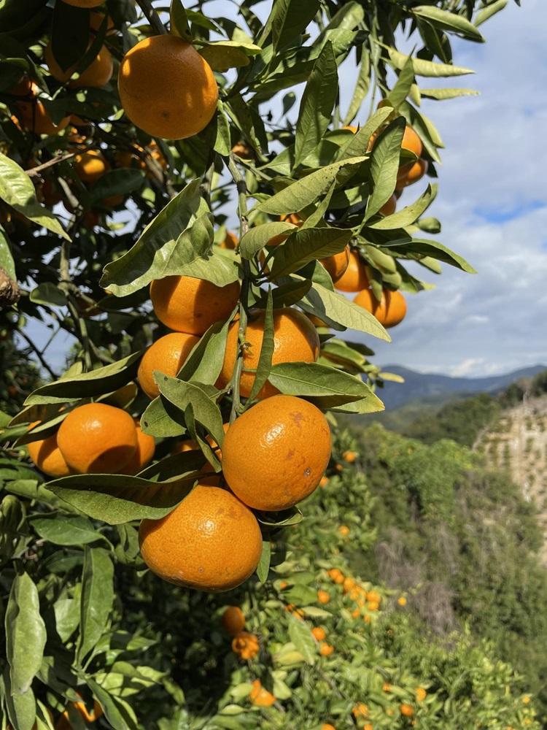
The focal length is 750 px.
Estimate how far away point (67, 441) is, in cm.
57.2
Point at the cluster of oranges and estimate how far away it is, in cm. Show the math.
Position in the image: (245, 447)
Endpoints: (230, 285), (230, 587)
Size in pixels = 587 - 285 = 302 px
Actual size ≈ 17.6 cm
Depth = focal length · actual size / size in pixels = 750 · 17.6 / 302 = 43.7 cm
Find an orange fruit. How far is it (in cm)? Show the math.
Position in the image: (203, 541)
Endpoints: (141, 548), (261, 535)
Size in pixels = √((261 - 141)² + (548 - 535)²) = 121 px
Actual size ≈ 7.0 cm
Depth = focal length · actual size / size in pixels = 750 · 7.0 / 121 = 43.4 cm
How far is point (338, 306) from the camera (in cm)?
47.6
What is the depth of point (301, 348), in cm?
48.0
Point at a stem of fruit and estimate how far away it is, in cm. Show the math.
Position in the image: (245, 287)
Endpoints: (232, 421), (234, 158)
Size in pixels = √((234 - 232)² + (421 - 158)²) = 263 px
Actual size ≈ 16.8 cm
Depth = focal length · actual size / size in pixels = 750 · 16.8 / 263 = 47.9 cm
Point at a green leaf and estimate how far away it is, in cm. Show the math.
Position in the image: (120, 496)
Endpoints: (47, 487), (183, 497)
Size in pixels = √((183 - 47)² + (497 - 487)²) = 136 px
Actual size ≈ 7.5 cm
Depth = focal length · actual size / size in pixels = 750 · 7.5 / 136 = 41.4 cm
